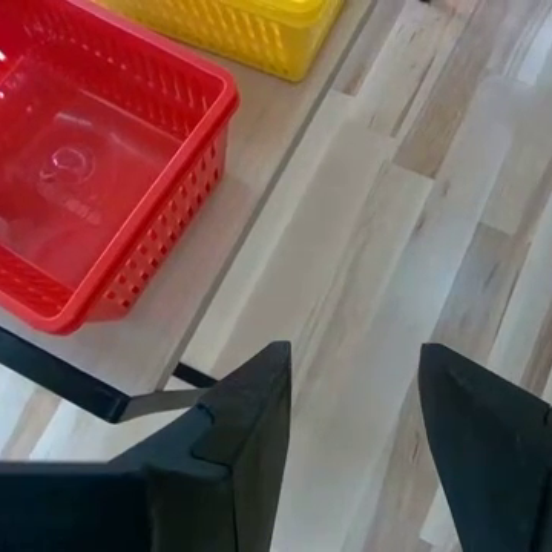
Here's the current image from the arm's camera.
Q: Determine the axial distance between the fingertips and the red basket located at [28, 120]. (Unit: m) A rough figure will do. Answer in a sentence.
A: Moving straight along its axis, the tool tip reaches the level of the red basket located at [28, 120] after 0.17 meters.
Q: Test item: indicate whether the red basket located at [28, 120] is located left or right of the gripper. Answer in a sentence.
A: Horizontally, the red basket located at [28, 120] is offset from the gripper to the left.
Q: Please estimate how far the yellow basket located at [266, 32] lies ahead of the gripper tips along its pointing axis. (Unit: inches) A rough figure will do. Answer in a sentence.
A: Only counting the approach direction, the yellow basket located at [266, 32] is forward of the fingertip plane by 6 inches.
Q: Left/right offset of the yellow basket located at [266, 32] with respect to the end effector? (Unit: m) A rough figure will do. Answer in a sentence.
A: Compared with the fingertips, the yellow basket located at [266, 32] sits off to the side by 0.04 meters to the left.
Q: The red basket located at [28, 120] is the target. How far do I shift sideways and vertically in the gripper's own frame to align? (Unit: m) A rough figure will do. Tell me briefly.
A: Go 0.16 meters to the left and 0.05 meters up.
